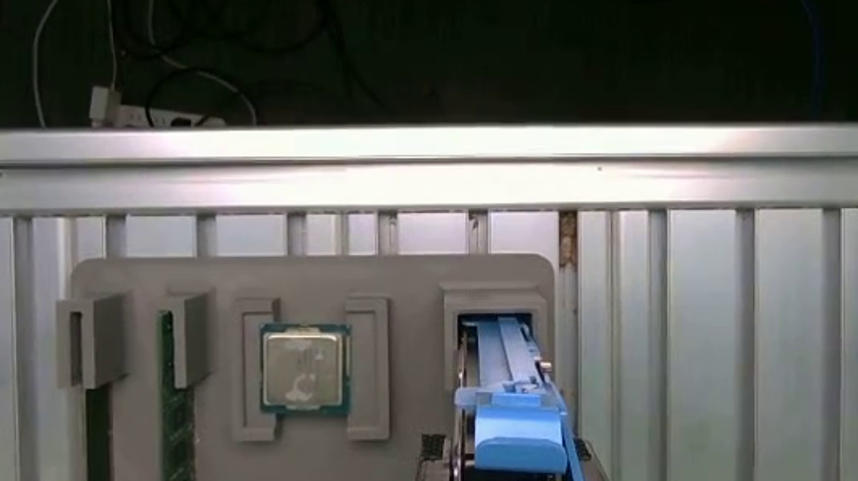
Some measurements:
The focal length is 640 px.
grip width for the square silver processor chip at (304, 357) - 3.4 cm.
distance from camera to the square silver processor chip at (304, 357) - 26.2 cm.
